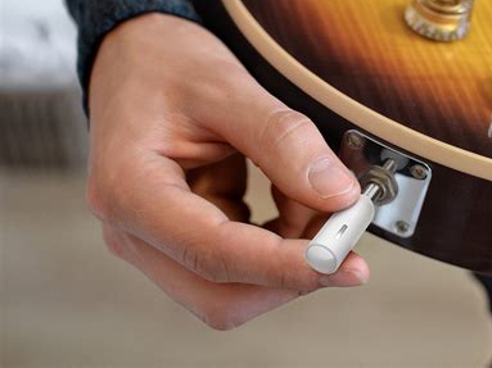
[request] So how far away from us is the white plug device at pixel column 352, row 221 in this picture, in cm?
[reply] 38.0 cm
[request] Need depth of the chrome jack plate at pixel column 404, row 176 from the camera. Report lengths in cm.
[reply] 41.7 cm
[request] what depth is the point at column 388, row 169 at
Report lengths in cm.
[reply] 41.5 cm
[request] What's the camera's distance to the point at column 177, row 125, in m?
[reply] 0.429 m
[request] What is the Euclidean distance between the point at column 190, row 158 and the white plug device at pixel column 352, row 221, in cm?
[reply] 8.5 cm
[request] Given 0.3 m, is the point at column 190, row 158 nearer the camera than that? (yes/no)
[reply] no
